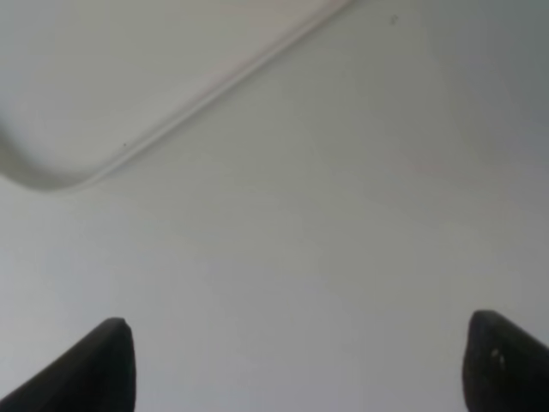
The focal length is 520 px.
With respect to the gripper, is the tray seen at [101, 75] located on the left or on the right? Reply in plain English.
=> I'd say left.
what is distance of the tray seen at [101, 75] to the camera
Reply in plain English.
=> Looks like 9.3 inches.
